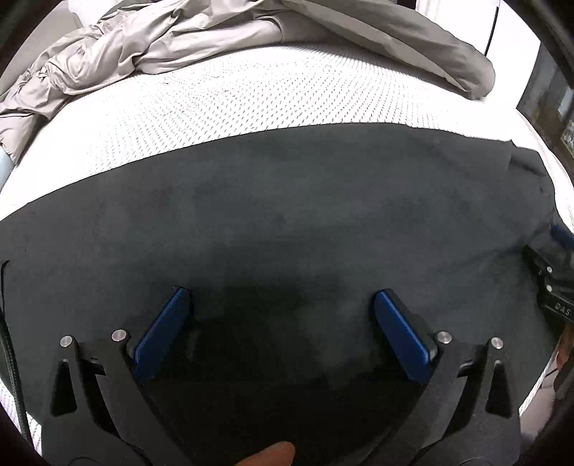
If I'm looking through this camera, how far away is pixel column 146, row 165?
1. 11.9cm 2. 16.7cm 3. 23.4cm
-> 2. 16.7cm
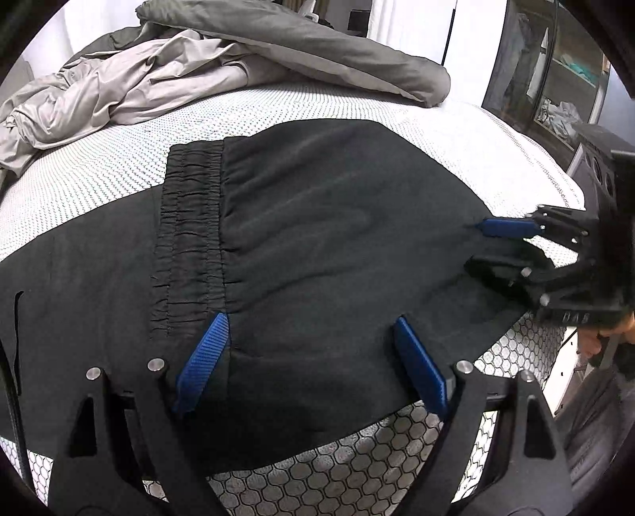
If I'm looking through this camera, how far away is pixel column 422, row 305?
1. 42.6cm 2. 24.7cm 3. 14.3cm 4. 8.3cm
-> 3. 14.3cm
